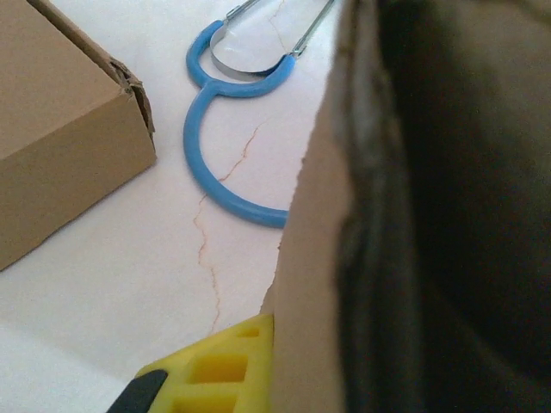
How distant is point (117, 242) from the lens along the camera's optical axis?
163 millimetres

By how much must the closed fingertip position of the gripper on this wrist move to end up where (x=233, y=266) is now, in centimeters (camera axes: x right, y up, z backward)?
(-2.2, 0.5, -7.2)

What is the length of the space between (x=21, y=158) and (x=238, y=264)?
9.8 cm

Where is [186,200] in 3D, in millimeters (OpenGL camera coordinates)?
(-47, 3, -178)

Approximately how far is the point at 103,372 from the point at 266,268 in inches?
3.20

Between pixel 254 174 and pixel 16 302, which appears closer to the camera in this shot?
pixel 16 302

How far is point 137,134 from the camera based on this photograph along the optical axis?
0.521ft

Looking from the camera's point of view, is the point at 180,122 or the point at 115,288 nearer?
the point at 115,288

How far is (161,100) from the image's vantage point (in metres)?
0.208

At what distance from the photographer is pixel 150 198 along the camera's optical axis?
0.577 ft

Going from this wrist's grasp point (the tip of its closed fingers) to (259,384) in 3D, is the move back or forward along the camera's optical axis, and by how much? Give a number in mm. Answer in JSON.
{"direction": "back", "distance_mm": 34}

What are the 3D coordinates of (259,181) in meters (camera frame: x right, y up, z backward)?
(-0.009, 0.014, -0.190)

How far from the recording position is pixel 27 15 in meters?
0.152

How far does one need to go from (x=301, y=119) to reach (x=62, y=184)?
0.453 ft

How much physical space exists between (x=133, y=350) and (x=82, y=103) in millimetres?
104

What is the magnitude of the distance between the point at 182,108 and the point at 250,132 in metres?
0.045

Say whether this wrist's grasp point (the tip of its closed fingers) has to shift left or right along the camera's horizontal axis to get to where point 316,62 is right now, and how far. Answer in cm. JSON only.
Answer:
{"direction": "right", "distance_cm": 2.8}

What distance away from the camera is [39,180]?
13.4cm

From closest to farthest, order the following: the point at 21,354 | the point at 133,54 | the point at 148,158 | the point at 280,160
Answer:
the point at 21,354 → the point at 148,158 → the point at 280,160 → the point at 133,54

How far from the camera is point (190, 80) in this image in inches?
8.61

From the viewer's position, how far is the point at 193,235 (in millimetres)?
170

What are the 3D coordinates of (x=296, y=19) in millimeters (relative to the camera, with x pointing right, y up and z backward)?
(16, 147, -265)

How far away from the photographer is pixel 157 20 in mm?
242

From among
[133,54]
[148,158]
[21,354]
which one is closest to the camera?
[21,354]

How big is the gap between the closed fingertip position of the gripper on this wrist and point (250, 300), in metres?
0.067

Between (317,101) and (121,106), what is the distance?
0.128m

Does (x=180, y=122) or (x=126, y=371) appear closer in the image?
(x=126, y=371)
